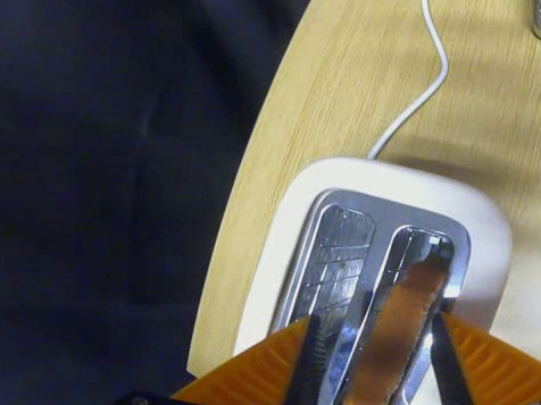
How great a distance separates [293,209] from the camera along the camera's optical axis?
0.212 m

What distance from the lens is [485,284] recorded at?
14.8 centimetres

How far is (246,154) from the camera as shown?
1.568 ft

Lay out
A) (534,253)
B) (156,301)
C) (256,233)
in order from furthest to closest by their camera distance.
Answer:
(156,301), (256,233), (534,253)

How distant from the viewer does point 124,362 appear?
65.3 cm

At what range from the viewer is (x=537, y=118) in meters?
0.276

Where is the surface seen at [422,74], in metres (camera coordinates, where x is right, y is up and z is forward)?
(0.156, 0.158, 0.351)

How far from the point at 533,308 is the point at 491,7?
1.230ft

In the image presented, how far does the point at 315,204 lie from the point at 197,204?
0.624 meters

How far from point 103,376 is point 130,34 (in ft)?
2.398

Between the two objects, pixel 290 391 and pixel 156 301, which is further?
pixel 156 301

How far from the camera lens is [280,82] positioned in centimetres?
46.4

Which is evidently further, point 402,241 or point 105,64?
point 105,64

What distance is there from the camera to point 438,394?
0.153 meters

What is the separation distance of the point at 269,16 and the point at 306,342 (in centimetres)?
89.9

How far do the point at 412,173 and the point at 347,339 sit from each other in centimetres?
10.9

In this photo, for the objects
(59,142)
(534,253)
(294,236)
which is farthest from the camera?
(59,142)

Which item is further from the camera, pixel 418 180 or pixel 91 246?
pixel 91 246

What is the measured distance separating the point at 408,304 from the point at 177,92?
71.1cm

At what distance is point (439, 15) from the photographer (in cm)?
34.5

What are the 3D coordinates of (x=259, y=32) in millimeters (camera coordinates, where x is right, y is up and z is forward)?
(-50, 473, 834)

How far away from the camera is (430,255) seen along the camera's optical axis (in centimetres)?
16.8

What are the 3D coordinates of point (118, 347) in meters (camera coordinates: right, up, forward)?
(-0.319, -0.325, 0.644)
